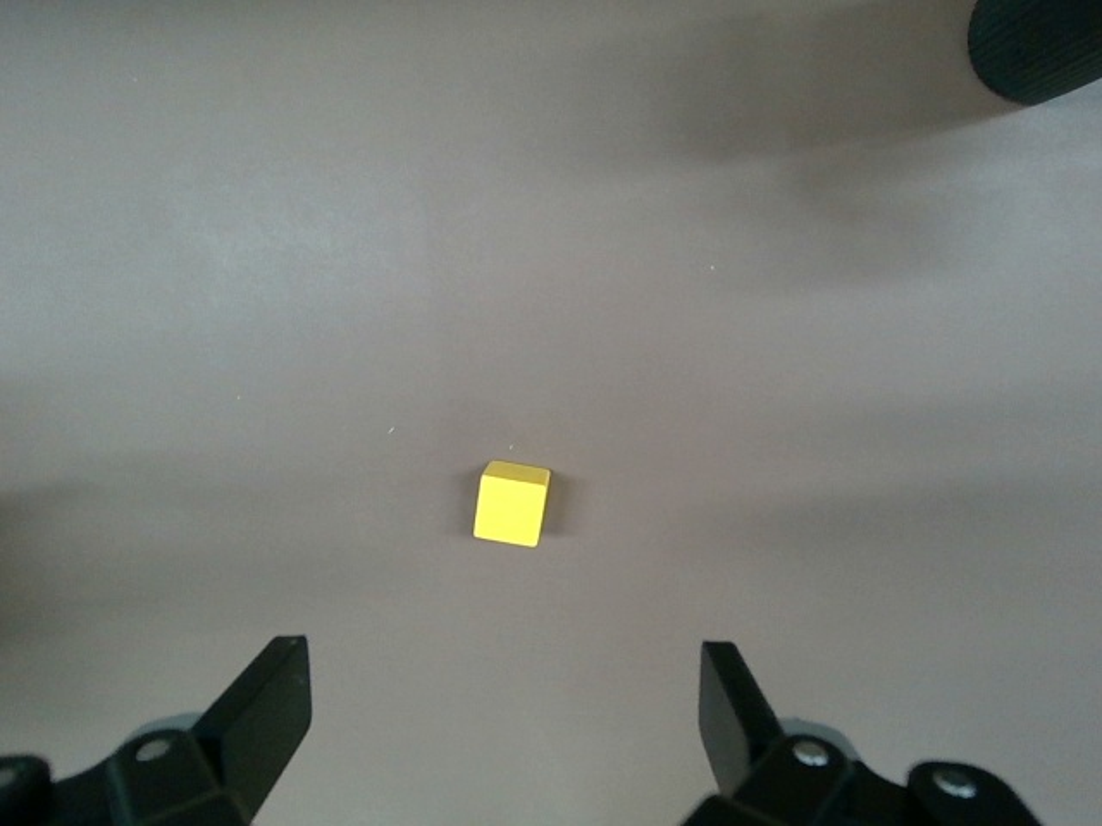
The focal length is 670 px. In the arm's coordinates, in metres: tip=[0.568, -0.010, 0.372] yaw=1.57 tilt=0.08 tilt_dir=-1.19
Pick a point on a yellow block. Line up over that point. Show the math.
Yellow block: at (510, 489)
Spot straight below the gripper: (573, 422)
Gap right in the picture ≈ -0.045 m
Gap up in the picture ≈ -0.043 m
Picture right, in the arm's axes = (cos(yaw), sin(yaw)) = (cos(1.57), sin(1.57)) = (0.001, 1.000)
Picture up, in the arm's axes = (-sin(yaw), cos(yaw)) = (-1.000, 0.001)
Move = gap right × picture right + gap up × picture up = -0.045 × (0.001, 1.000) + (-0.043) × (-1.000, 0.001) = (0.043, -0.045) m
New position = tip + move = (0.568, -0.010) + (0.043, -0.045) = (0.611, -0.055) m
Distance to move = √(0.043² + (-0.045)²) = 0.062 m
Lined up to begin with (within 0.02 m)? 0.062 ≥ 0.02, so no
